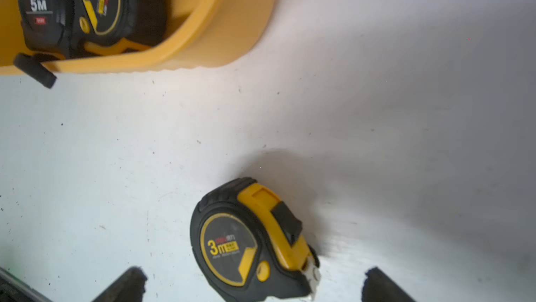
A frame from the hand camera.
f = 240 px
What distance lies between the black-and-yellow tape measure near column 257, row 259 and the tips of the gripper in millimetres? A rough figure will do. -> 25
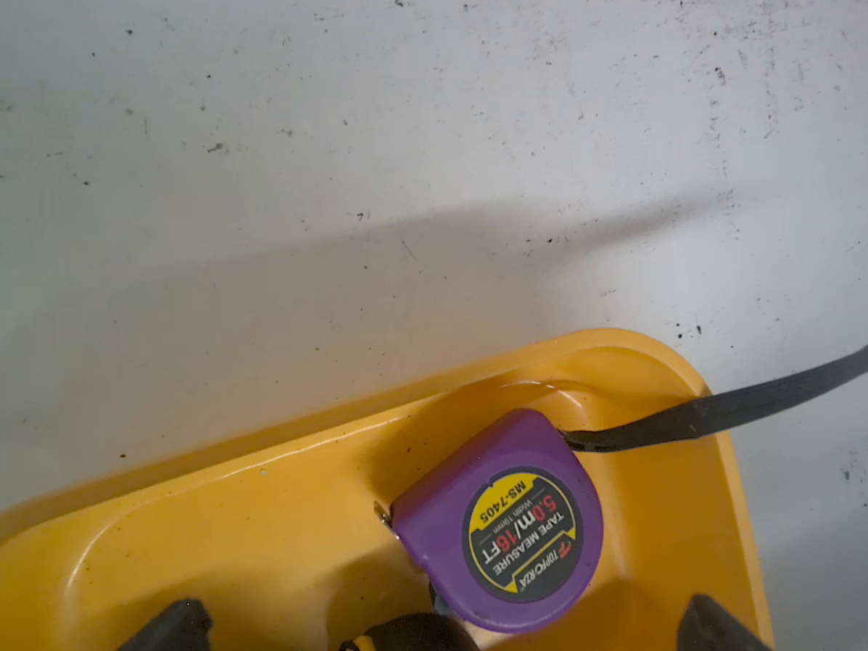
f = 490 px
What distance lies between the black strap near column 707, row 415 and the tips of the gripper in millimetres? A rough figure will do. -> 112
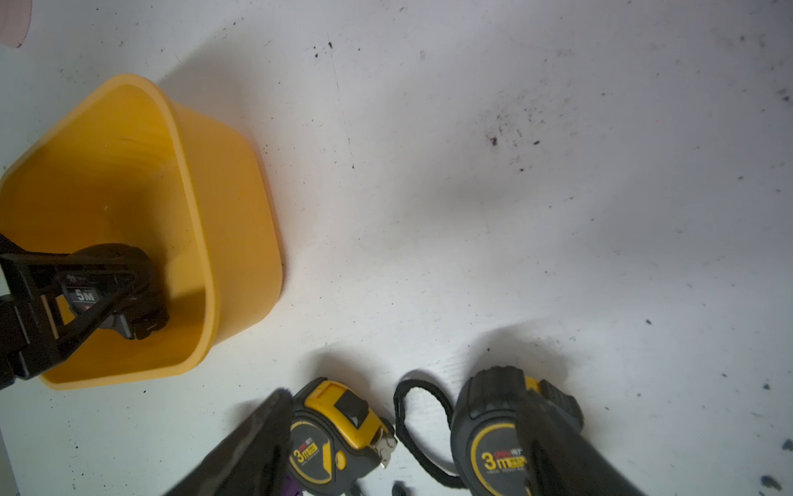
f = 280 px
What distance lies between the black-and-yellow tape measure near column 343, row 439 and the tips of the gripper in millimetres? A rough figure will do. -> 91
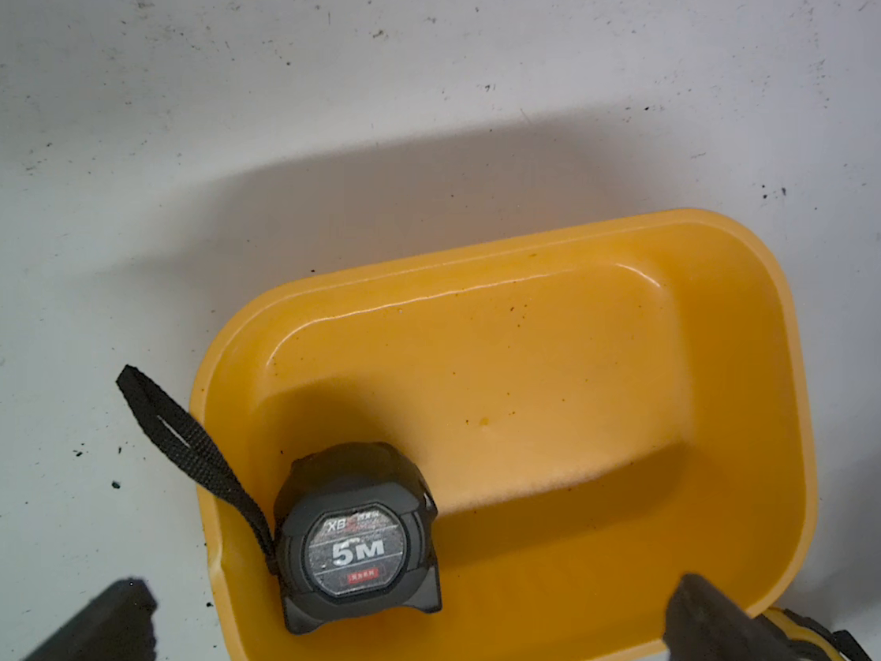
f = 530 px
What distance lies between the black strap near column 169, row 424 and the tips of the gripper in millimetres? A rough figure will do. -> 125
